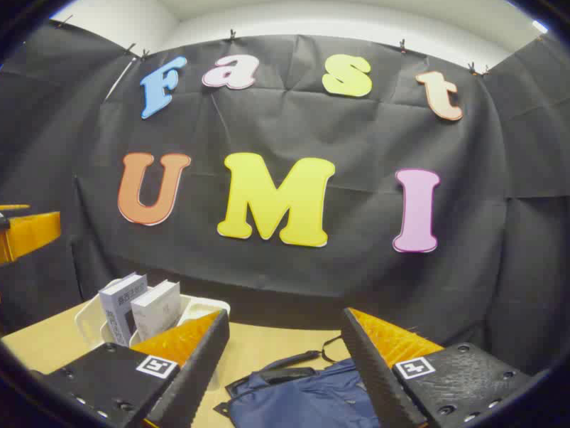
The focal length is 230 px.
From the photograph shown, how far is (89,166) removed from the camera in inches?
25.99

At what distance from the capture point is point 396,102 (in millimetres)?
706

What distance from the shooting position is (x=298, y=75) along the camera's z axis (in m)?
0.748

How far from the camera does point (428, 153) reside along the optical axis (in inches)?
26.89

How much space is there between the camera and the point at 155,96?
0.776 metres

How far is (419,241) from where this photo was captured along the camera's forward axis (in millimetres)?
666

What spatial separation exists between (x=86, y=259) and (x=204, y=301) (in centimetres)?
55.5

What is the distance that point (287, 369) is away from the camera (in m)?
0.473

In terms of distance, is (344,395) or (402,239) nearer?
(344,395)

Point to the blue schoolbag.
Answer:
[302,405]

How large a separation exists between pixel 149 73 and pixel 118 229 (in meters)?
0.818

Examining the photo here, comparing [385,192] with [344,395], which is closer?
[344,395]

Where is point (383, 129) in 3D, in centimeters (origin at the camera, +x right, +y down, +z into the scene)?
(33.9, -33.7, 71.1)

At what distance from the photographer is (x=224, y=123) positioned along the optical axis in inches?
30.18

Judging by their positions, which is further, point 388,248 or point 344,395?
point 388,248

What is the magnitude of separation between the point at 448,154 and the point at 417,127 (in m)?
0.157

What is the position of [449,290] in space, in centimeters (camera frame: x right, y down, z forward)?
(59.9, 30.1, 64.8)

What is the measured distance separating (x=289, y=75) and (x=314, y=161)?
42.2 centimetres
